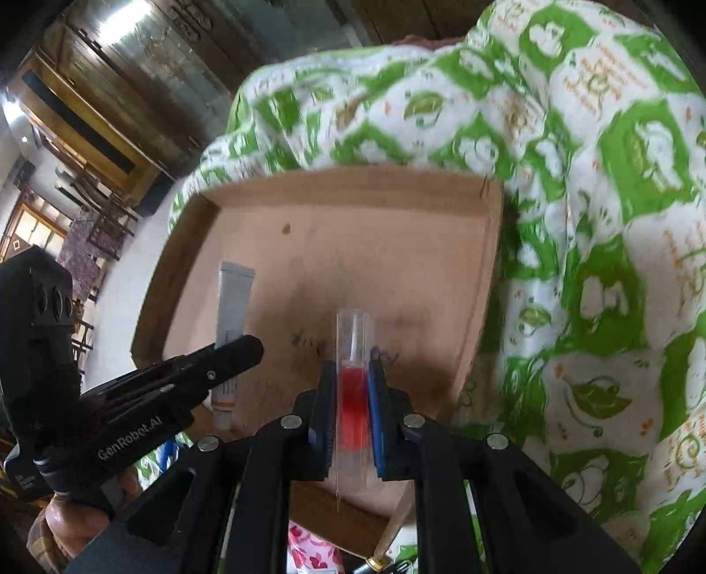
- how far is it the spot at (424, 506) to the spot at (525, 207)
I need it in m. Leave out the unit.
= 0.152
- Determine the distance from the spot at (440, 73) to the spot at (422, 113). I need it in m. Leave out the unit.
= 0.030
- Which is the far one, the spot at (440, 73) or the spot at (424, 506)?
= spot at (440, 73)
